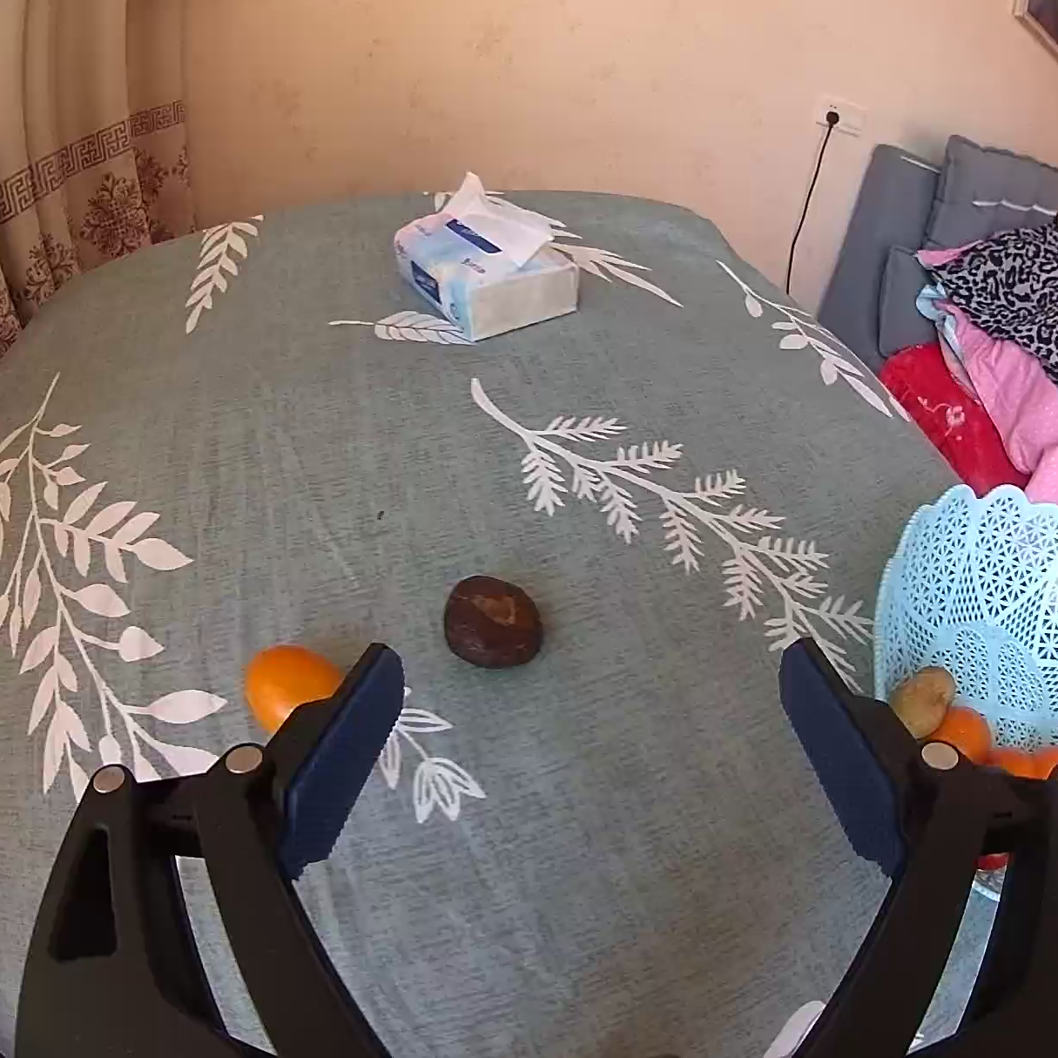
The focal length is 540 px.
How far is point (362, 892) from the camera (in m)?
0.14
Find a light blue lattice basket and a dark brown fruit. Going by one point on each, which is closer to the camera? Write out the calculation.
Light blue lattice basket: at (990, 592), depth ≈ 24.6 cm
Dark brown fruit: at (492, 623), depth ≈ 20.2 cm
Compare the depths: 20.2 < 24.6
Answer: dark brown fruit
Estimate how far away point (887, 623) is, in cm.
20.8
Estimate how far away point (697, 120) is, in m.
1.01
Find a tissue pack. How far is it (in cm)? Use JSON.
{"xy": [482, 261], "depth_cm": 33.1}
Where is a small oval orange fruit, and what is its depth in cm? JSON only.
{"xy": [284, 678], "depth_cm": 16.2}
